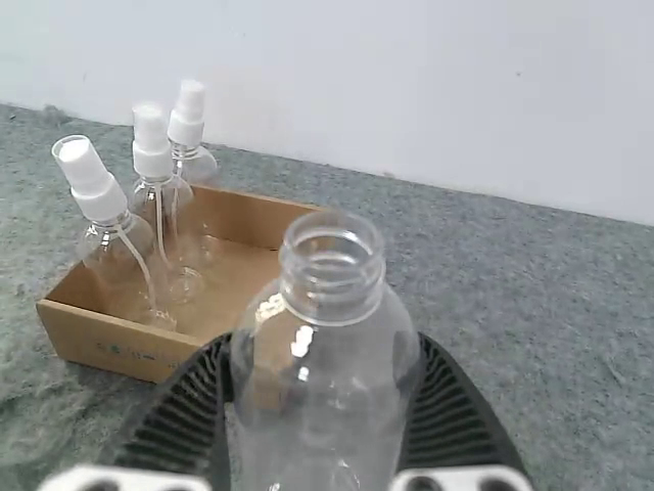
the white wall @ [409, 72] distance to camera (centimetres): 41.1
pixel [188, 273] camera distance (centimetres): 34.9
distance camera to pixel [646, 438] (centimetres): 26.9
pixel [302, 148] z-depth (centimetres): 49.0
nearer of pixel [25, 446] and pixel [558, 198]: pixel [25, 446]
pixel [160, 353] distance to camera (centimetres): 26.5
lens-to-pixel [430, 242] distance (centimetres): 39.0
